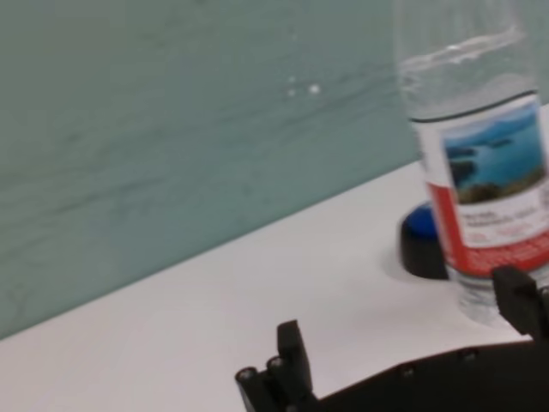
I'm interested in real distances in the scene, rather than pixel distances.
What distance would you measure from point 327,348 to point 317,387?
3.6 centimetres

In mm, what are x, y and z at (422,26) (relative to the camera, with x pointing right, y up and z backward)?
(69, 92, -253)

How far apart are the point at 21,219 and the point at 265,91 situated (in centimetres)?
27.5

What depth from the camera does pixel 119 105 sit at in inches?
20.02

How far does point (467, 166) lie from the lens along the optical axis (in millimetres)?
256

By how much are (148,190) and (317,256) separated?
19.6 centimetres

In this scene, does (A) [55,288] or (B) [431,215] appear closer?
(B) [431,215]

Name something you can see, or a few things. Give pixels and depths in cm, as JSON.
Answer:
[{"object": "bottle", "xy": [485, 171], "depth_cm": 25.2}, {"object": "button", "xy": [422, 241], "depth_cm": 35.2}]

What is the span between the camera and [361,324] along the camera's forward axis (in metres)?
0.338

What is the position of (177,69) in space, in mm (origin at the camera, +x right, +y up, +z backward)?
(-103, 145, -517)

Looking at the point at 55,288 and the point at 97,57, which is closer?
the point at 97,57

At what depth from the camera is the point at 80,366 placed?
0.417 metres

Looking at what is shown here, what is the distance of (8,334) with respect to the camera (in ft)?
1.723

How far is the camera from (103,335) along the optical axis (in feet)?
1.499

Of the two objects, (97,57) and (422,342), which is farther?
(97,57)

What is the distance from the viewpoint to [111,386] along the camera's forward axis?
0.372m

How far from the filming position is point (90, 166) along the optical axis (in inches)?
20.19

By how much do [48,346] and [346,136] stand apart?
14.70 inches
